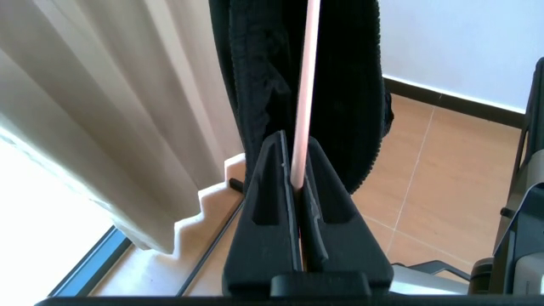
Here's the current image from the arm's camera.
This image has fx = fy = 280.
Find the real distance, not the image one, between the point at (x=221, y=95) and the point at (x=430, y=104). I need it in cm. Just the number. 113.5
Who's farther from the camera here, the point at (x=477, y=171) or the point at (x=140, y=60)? point at (x=477, y=171)
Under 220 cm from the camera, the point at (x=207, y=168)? yep
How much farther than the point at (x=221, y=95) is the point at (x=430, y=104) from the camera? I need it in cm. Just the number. 41.4
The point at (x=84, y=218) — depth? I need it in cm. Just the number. 108.1
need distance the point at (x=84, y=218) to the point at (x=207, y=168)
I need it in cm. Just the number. 51.0
